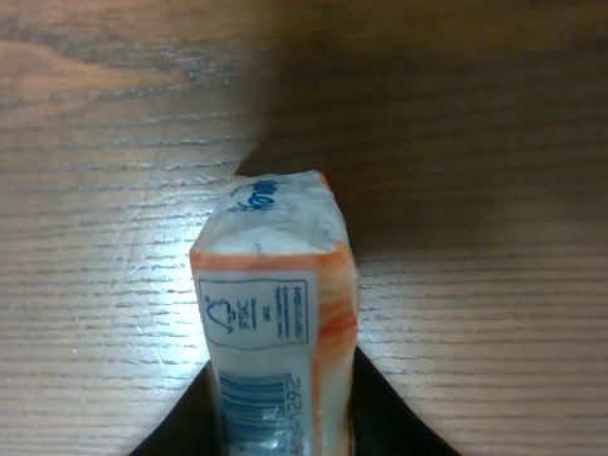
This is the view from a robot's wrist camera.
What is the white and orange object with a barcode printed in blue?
It is a small packet with printed packaging.
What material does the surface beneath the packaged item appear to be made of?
Wood
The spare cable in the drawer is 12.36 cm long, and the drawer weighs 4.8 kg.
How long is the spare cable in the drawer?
The spare cable is 12.36 cm long.
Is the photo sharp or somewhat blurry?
Somewhat blurry
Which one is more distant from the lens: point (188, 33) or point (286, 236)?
Point (188, 33)
